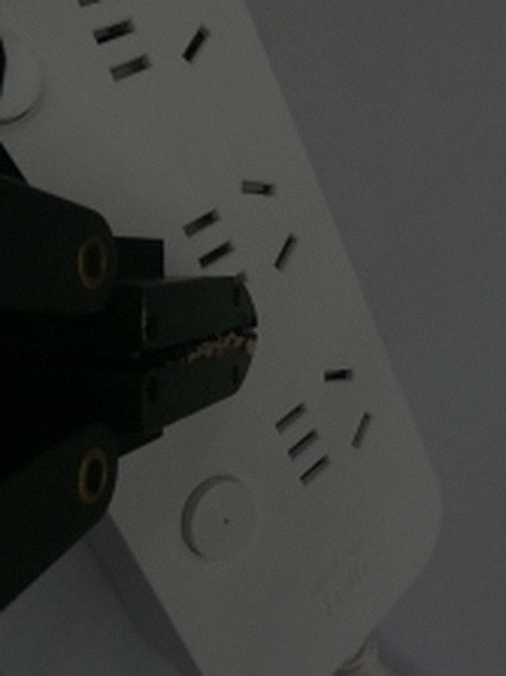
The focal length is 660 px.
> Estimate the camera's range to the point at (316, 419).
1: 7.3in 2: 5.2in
2
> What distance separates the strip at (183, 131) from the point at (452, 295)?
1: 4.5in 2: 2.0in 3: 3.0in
1
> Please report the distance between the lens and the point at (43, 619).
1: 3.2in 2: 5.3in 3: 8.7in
2
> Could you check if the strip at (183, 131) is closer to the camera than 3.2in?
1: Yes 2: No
2
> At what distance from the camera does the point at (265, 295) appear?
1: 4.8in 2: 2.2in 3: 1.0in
1
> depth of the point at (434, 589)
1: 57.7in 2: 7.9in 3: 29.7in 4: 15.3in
2
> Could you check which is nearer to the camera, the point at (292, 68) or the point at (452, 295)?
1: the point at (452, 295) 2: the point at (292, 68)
2
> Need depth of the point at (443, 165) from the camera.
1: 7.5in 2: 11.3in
1
